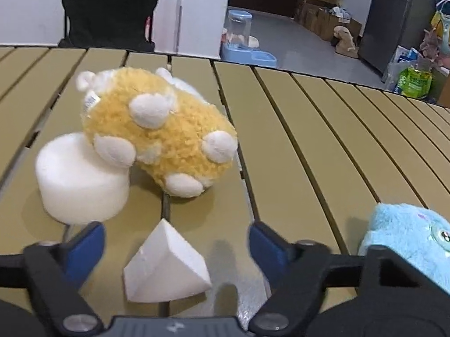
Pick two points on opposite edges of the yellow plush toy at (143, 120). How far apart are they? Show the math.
True size ≈ 10.7 cm
Edge pixels: (78, 76), (222, 173)
Size in pixels = √((222 − 78)² + (173 − 76)²) = 174 px
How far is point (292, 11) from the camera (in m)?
3.60
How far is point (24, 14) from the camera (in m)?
1.49
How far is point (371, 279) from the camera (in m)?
0.07
